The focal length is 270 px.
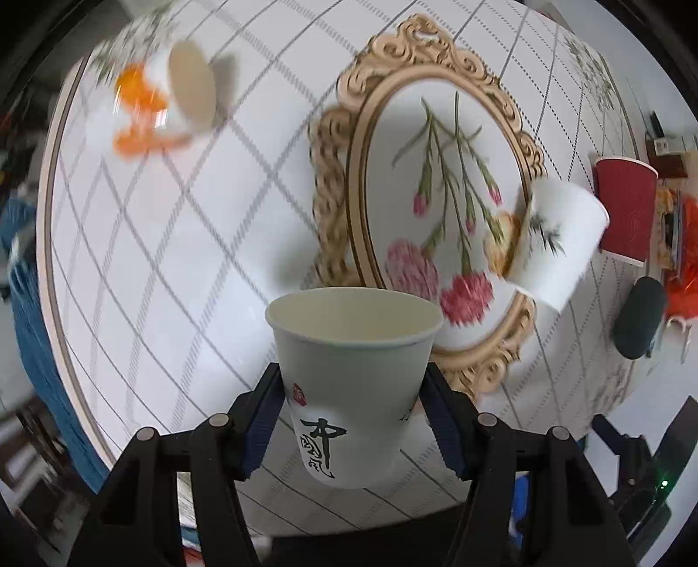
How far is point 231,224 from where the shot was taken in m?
0.167

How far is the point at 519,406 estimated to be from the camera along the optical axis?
223 mm

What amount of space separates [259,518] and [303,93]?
42.7 cm

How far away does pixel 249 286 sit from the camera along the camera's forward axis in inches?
6.93

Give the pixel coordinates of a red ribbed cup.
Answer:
(624, 209)

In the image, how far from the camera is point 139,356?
176mm

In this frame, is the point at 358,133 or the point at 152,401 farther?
the point at 152,401

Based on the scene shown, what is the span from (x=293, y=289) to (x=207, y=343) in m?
0.081

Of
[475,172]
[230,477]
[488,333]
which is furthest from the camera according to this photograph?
[488,333]

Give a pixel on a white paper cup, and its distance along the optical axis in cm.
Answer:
[349,384], 8.2 cm

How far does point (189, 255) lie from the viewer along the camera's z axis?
0.548 ft

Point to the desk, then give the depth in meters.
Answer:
(152,261), 0.164 meters

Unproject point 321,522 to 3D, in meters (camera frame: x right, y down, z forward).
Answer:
(-0.035, 0.265, 0.229)

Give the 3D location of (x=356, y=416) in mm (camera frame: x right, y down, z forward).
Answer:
(2, 42, 87)

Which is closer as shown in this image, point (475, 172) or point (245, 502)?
point (475, 172)

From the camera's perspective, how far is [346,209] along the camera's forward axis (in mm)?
173

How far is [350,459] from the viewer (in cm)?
9.7

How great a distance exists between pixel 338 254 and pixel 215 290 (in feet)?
0.301

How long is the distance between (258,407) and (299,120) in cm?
17.9

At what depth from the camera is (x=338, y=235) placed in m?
0.175

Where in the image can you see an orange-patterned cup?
[174, 96]
